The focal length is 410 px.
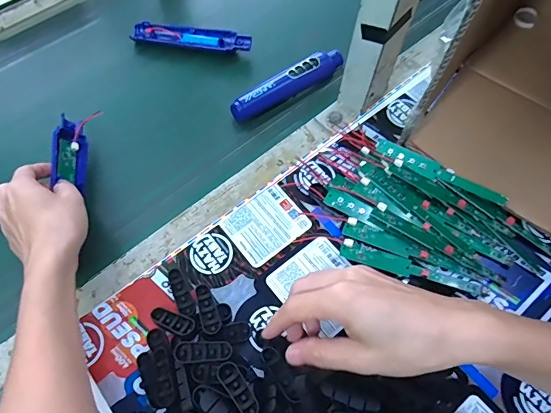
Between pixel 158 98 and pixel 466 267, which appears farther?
pixel 158 98

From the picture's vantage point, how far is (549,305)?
0.41m

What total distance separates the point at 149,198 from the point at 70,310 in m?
0.28

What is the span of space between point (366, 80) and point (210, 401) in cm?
36.1

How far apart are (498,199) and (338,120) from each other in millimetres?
199

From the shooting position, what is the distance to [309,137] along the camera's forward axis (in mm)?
505

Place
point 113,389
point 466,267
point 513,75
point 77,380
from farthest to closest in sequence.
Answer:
point 513,75 > point 466,267 > point 113,389 > point 77,380

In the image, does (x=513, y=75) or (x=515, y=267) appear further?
(x=513, y=75)

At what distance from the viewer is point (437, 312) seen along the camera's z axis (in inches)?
11.16

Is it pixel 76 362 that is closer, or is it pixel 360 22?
pixel 76 362

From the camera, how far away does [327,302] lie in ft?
0.97

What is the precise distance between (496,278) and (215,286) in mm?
276

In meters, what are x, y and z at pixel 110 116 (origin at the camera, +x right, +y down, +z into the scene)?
(-0.232, -0.127, 0.566)

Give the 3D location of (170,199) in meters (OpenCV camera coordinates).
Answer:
(-0.152, -0.010, 0.590)

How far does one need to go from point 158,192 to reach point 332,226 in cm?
27.5

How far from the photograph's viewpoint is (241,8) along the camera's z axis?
75.3cm

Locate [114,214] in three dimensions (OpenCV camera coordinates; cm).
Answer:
(-22.0, 1.0, 55.5)

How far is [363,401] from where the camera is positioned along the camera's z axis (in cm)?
33.2

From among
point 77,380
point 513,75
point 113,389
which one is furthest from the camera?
point 513,75

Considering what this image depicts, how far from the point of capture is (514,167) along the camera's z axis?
550 millimetres

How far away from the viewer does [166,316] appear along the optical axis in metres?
0.38

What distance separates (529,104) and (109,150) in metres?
0.55

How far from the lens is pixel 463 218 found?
43.6 centimetres
